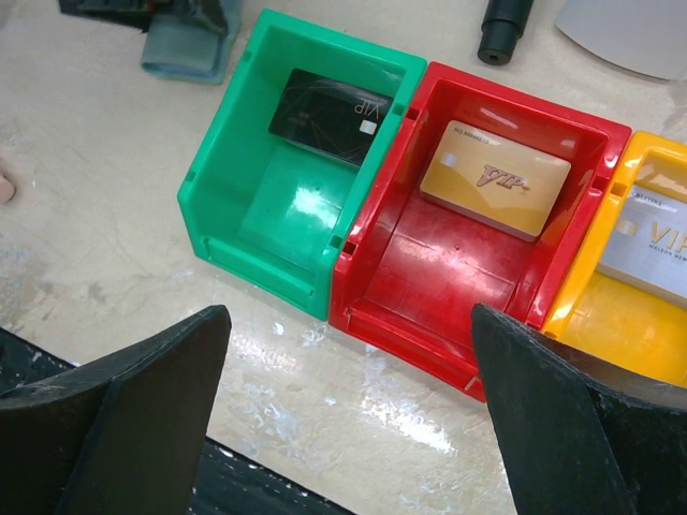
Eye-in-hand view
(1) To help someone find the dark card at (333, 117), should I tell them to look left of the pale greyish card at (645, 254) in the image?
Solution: Yes.
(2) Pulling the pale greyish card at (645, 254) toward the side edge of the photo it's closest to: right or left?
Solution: Right.
